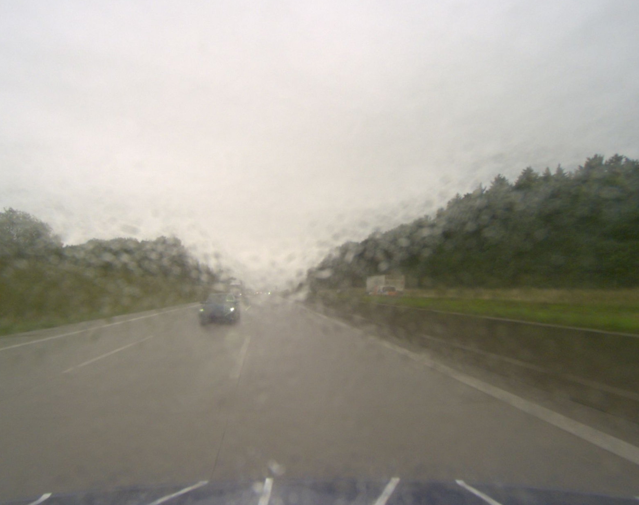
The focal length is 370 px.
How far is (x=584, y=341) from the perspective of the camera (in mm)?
5369

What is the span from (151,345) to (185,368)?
4166mm

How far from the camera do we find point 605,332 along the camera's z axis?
18.6ft

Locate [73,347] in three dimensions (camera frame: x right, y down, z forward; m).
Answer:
(-7.89, 3.02, 10.59)

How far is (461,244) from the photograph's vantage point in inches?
3304

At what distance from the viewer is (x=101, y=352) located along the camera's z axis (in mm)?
9570

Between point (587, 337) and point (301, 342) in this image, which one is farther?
point (301, 342)

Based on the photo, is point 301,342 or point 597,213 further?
point 597,213

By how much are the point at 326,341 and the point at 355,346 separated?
4.19 ft

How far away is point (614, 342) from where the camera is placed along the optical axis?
491 cm

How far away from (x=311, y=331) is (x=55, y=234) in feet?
156

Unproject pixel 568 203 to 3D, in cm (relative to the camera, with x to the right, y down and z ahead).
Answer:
(3773, -694, 6489)

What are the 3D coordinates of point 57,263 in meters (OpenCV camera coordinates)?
(-31.10, 1.26, 40.00)

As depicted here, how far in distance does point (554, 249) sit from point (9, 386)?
72673 millimetres

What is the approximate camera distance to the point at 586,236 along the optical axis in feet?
185

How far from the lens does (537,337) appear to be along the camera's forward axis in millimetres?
5905

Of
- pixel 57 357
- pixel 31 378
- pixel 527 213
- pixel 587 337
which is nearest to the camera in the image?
pixel 587 337

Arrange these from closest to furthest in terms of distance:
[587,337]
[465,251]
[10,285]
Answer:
[587,337], [10,285], [465,251]

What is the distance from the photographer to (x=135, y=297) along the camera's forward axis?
42272mm

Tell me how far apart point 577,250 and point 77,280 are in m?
61.0

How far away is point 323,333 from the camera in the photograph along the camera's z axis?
43.9 feet

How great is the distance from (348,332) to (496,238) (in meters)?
69.0
